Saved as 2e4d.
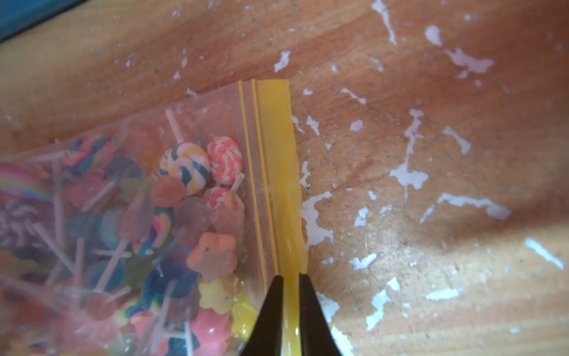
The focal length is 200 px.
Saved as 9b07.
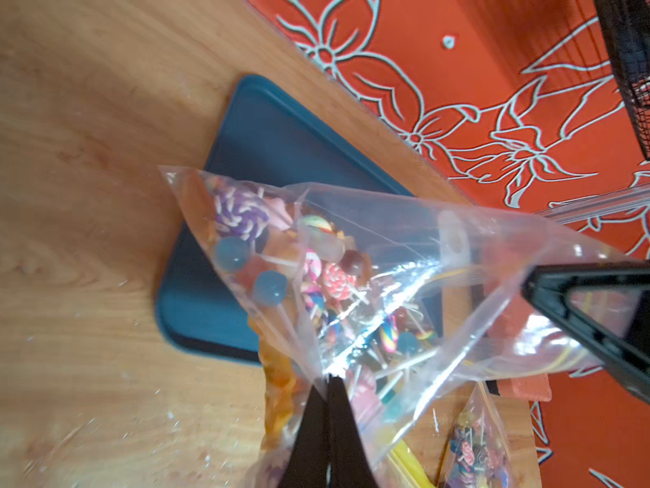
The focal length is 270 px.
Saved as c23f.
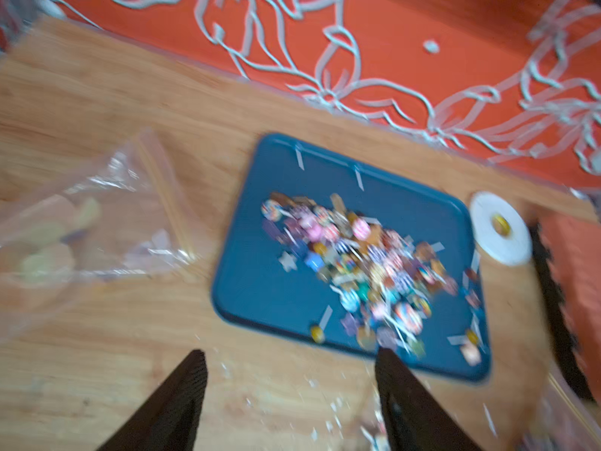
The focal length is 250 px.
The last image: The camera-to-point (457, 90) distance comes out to 446 millimetres.
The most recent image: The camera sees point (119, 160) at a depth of 316 millimetres.
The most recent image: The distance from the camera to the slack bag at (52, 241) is 263 millimetres.
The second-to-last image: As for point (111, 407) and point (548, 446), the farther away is point (548, 446).
